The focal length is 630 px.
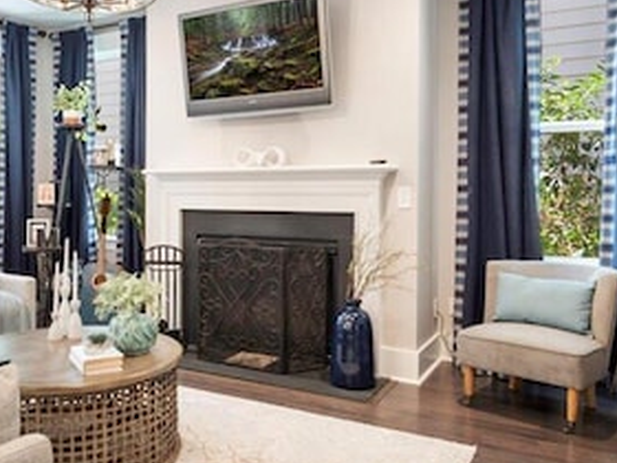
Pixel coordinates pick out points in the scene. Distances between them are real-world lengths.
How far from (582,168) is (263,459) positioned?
2.88 metres

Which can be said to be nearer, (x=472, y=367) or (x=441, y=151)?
(x=472, y=367)

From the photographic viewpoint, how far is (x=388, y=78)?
4.11m

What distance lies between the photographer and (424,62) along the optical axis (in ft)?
13.5

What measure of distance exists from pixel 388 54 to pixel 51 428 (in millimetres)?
2964

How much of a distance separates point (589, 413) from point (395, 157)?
69.5 inches

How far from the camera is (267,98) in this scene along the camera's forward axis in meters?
4.28

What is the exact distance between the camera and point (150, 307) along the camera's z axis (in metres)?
3.04

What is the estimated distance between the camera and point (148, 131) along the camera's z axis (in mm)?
4867

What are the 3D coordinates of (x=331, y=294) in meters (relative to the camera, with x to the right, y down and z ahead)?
(0.13, 0.40, 4.23)

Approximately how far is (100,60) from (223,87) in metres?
1.99

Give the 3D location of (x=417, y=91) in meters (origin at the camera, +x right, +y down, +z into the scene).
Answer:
(0.66, -0.89, 4.04)

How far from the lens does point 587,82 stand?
4330 millimetres

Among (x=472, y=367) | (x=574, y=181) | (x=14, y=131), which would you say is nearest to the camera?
(x=472, y=367)

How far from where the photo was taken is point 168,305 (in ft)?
15.7

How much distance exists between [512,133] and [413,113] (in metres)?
0.69

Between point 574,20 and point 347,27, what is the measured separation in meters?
1.48

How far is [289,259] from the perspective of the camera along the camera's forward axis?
4.29 meters

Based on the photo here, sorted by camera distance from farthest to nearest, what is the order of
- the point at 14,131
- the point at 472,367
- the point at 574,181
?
the point at 14,131 → the point at 574,181 → the point at 472,367

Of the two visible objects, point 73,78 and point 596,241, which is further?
point 73,78

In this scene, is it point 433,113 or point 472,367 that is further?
point 433,113

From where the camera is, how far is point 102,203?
189 inches

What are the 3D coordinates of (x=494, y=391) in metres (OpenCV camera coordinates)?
(1.07, 0.93, 4.02)
